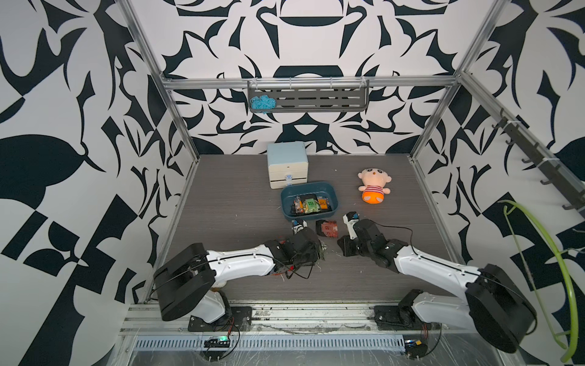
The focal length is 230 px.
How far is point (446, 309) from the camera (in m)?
0.541
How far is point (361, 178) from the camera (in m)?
1.073
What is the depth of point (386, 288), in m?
0.826
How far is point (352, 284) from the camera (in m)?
0.829
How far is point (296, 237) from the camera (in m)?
0.649
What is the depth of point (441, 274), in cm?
50.0
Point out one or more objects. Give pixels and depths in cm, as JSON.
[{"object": "blue white drawer box", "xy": [288, 161], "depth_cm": 98.5}, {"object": "pink plush doll", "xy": [374, 180], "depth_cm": 102.6}, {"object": "teal plastic storage box", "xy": [317, 188], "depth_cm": 106.1}]
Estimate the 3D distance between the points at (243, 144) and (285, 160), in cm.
33.3
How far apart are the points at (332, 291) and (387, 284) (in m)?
0.200
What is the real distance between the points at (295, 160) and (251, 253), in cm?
51.8
